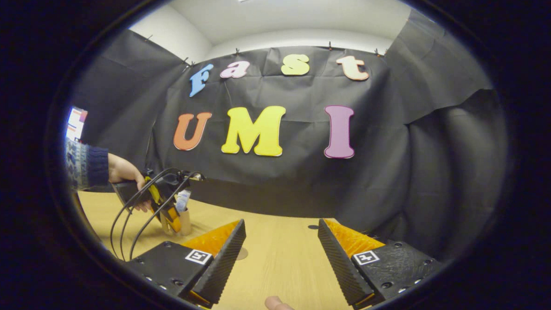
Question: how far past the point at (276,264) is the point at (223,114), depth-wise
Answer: 61 cm

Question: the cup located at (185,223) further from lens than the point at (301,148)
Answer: No

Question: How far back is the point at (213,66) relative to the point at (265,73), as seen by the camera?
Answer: 14 cm

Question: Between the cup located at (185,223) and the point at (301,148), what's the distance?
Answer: 63 cm

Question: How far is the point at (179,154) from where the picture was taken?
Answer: 89 cm

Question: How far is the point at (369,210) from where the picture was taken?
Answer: 61 cm

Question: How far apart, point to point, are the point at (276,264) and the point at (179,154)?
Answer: 96 cm

